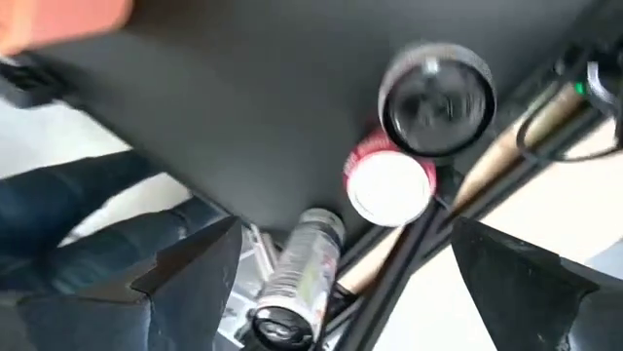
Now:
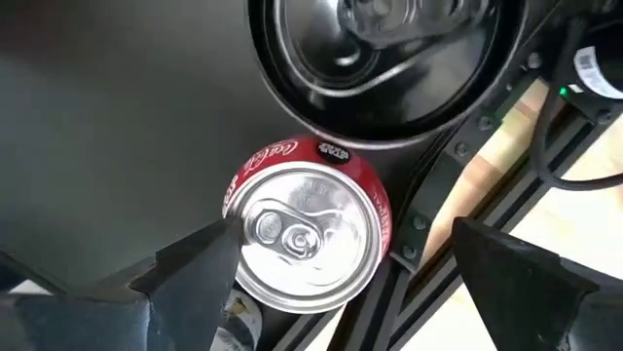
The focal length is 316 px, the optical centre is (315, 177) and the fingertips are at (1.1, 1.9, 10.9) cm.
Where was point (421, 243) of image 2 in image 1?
[454, 194]
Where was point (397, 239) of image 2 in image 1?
[439, 189]
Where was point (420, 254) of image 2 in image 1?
[452, 200]
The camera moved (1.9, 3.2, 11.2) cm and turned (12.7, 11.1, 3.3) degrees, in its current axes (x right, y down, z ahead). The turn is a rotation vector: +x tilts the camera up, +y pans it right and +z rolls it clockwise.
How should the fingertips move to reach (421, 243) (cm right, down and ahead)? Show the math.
Match in image 1: (454, 194)
Lens distortion: small, but there's too little parallax to triangulate reliably
Depth ~ 17.3 cm
Right of the camera = (x - centre x) * depth / focal length = (421 - 315) * 17.3 / 316 = 5.8 cm
Down from the camera = (y - centre y) * depth / focal length = (243 - 177) * 17.3 / 316 = 3.6 cm
From the fingertips = (right, down, depth) - fingertips = (5.8, 3.6, 17.3) - (1.1, 1.9, 10.9) = (4.7, 1.7, 6.4) cm
Between the fingers? no
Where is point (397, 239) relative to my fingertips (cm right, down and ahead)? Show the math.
Match in image 1: (439, 189)
Lens distortion: small, but there's too little parallax to triangulate reliably
Depth ~ 17.2 cm
Right of the camera = (x - centre x) * depth / focal length = (397 - 315) * 17.2 / 316 = 4.5 cm
Down from the camera = (y - centre y) * depth / focal length = (239 - 177) * 17.2 / 316 = 3.4 cm
From the fingertips = (right, down, depth) - fingertips = (4.5, 3.4, 17.2) - (1.1, 1.9, 10.9) = (3.4, 1.5, 6.3) cm
Between the fingers? no
